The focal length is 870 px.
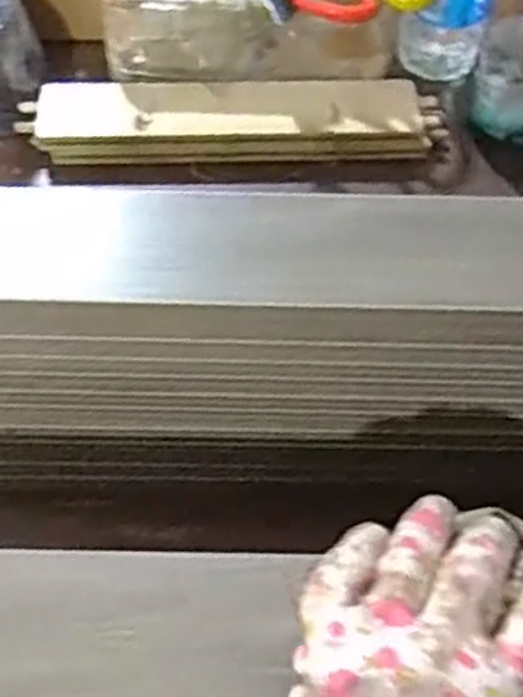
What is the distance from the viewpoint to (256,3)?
611 millimetres

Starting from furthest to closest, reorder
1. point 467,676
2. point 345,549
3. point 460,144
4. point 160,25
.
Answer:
point 460,144, point 160,25, point 345,549, point 467,676

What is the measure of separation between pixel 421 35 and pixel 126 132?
0.908 feet

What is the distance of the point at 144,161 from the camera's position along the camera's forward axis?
0.654 meters

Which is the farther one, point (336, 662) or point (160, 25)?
point (160, 25)

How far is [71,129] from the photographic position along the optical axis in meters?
0.635

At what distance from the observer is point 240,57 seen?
0.651 meters

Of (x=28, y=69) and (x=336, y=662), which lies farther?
(x=28, y=69)

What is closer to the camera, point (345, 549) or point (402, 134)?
point (345, 549)

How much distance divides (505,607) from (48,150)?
0.469m

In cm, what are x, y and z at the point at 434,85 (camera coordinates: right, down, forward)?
(14.2, -21.7, 71.2)

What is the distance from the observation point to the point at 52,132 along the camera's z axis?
24.93 inches

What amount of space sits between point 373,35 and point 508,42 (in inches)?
4.78

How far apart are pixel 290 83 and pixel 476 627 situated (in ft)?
1.500

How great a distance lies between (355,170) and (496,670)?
1.451ft

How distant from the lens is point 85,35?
2.295 feet

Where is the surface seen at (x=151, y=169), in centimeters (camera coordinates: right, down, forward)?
(-8.5, -13.8, 65.9)

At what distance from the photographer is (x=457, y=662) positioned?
29.7cm

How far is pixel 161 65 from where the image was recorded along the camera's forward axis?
2.134ft

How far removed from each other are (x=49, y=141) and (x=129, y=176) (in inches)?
2.59

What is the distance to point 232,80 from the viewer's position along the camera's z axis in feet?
2.171

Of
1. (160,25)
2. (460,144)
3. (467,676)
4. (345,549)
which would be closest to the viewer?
(467,676)

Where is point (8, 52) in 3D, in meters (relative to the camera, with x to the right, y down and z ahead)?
(-0.188, -0.220, 0.626)
